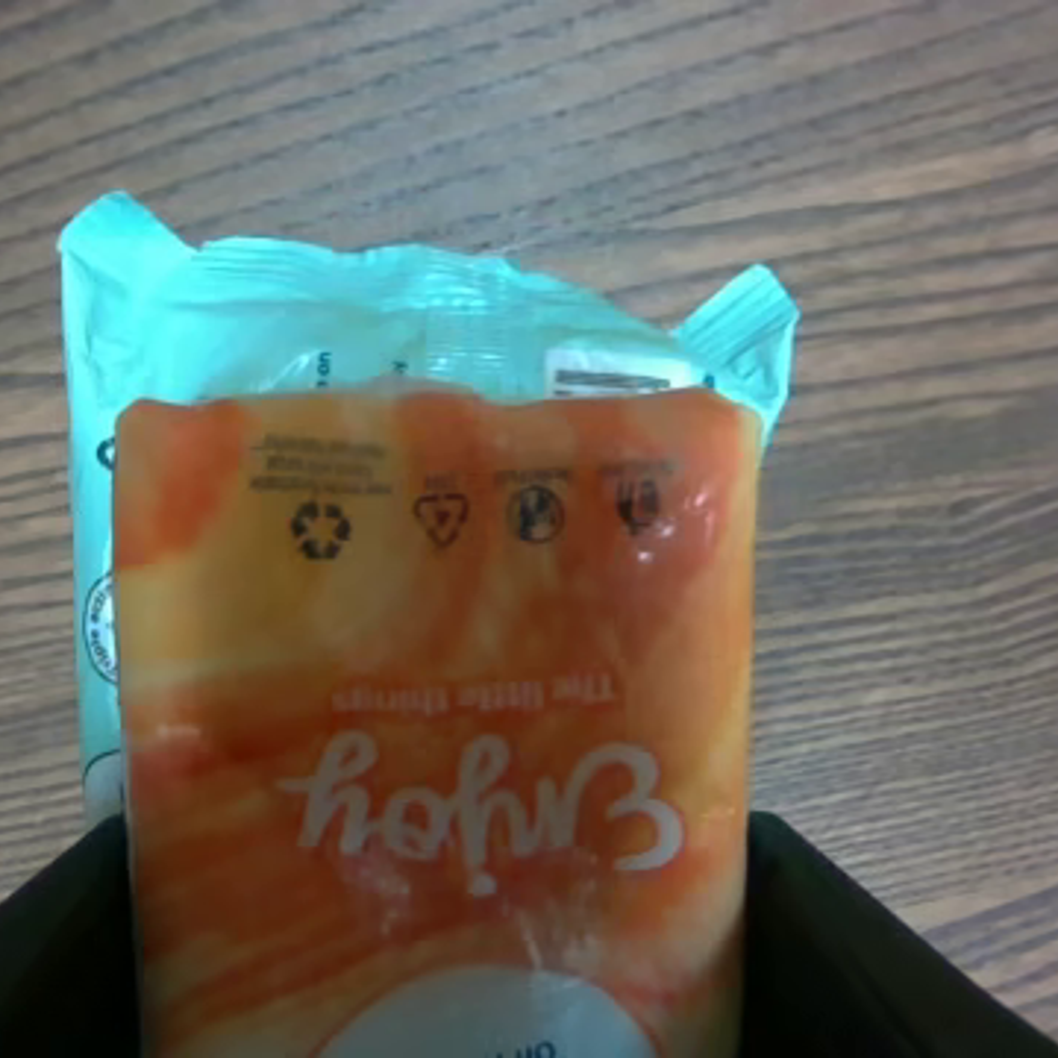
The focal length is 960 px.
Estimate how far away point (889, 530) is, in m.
0.21
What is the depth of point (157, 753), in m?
0.08
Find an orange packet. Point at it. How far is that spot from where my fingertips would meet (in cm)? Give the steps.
Where the fingertips would meet: pixel (420, 870), depth ≈ 9.5 cm
Orange packet: pixel (436, 571), depth ≈ 7.5 cm
Forward = object depth - fingertip depth = 7.5 - 9.5 = -2.0 cm
Right of the fingertips ≈ 0.1 cm
Down from the fingertips ≈ -3.1 cm
Straight-line distance = √(forward² + right² + down²) = √((-2.0)² + 0.1² + (-3.1)²) = 3.7 cm
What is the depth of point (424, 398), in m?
0.08
